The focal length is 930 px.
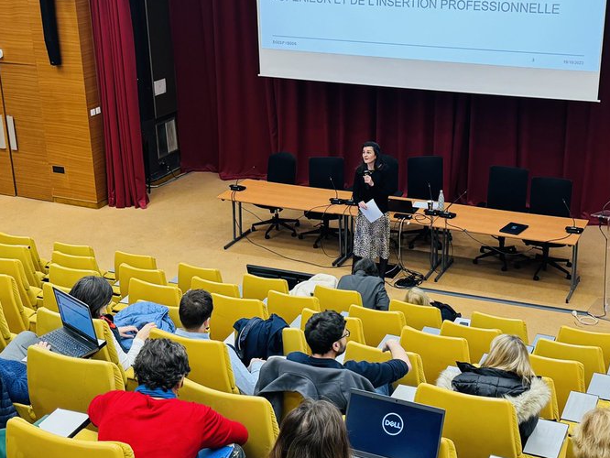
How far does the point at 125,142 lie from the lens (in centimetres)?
1174

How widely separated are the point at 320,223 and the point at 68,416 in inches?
282

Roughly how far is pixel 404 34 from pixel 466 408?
6609 mm

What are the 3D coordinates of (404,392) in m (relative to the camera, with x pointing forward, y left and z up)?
(4.85, -0.52, -0.85)

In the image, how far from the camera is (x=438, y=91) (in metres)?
10.8

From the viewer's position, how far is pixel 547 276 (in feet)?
31.6

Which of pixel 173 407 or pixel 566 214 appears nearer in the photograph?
pixel 173 407

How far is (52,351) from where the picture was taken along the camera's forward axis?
5.01m

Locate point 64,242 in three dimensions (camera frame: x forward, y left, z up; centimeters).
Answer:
(1079, 279, -15)

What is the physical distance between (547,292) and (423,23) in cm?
319

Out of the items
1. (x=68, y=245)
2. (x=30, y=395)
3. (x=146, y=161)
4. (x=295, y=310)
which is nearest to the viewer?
(x=30, y=395)

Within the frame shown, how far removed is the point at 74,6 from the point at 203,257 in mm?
3502

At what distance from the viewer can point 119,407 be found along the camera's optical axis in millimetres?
3753

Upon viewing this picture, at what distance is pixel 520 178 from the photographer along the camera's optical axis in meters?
9.99

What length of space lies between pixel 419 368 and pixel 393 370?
1.93ft

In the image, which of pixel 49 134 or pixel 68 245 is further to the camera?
pixel 49 134

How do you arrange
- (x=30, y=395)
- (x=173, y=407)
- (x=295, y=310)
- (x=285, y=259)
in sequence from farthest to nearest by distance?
(x=285, y=259) > (x=295, y=310) > (x=30, y=395) > (x=173, y=407)

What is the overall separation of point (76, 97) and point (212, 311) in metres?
6.12

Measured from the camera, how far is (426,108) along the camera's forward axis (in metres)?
11.3

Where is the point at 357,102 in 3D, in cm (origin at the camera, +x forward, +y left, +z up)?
(1168, -66, 160)

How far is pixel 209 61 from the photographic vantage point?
12629 millimetres

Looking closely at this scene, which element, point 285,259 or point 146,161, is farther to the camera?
point 146,161

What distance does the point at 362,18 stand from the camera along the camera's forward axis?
10.4 metres
